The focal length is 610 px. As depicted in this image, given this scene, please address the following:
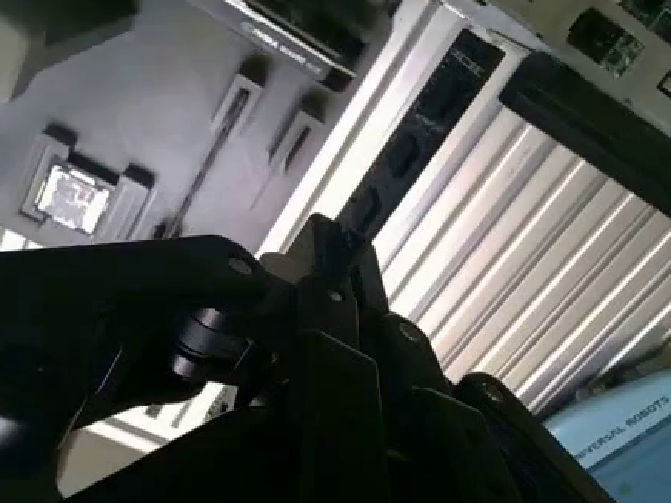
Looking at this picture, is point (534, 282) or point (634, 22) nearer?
point (634, 22)

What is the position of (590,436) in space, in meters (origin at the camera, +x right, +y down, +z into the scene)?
(0.172, 0.125, 0.410)

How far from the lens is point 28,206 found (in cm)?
34.0

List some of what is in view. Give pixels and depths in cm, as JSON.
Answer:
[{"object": "ram", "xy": [425, 123], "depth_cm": 13.5}]

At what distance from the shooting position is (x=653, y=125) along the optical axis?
0.580 ft

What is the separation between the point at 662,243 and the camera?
0.381 meters

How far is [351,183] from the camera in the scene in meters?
0.356

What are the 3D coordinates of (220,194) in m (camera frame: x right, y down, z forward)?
(-0.066, -0.032, 0.349)

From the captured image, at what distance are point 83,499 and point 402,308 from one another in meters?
0.343

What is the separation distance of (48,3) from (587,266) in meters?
0.326

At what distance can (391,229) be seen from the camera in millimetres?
372

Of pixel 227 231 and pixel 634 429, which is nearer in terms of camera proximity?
pixel 227 231

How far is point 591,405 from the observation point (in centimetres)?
40.3

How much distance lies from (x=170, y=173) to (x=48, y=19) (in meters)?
0.137

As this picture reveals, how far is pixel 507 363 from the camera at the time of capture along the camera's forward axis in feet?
1.380

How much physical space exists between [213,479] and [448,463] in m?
0.031

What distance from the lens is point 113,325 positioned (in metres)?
0.087

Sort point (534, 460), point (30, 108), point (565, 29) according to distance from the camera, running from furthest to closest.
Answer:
point (30, 108) → point (565, 29) → point (534, 460)
